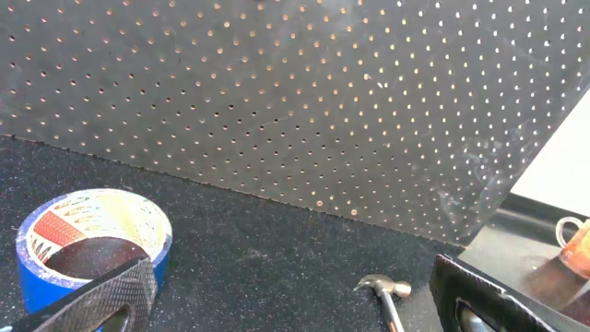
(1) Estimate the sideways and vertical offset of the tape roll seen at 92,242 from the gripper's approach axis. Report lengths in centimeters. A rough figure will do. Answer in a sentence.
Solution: It's 17 centimeters to the left and 10 centimeters down in the gripper's frame.
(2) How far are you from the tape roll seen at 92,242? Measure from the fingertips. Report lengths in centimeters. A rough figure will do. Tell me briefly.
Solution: roughly 23 centimeters
